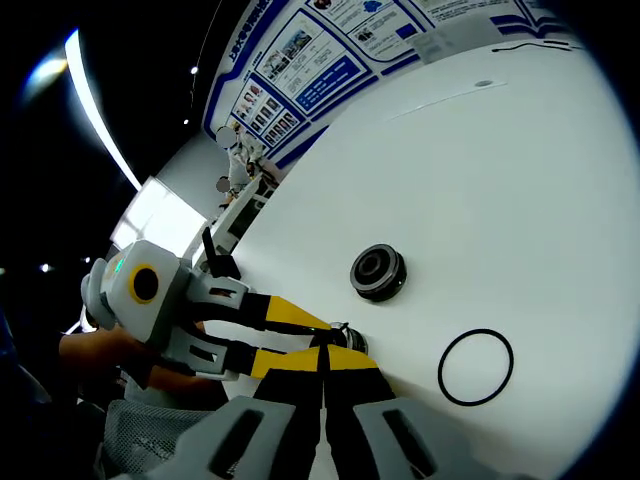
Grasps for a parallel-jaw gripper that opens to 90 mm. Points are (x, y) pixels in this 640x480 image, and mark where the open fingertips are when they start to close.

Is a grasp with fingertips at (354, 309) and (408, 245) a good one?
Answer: Yes

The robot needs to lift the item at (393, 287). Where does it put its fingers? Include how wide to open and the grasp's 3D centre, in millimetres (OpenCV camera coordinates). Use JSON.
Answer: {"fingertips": [[352, 306], [410, 245]], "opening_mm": 66, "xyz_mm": [44, 22, 158]}

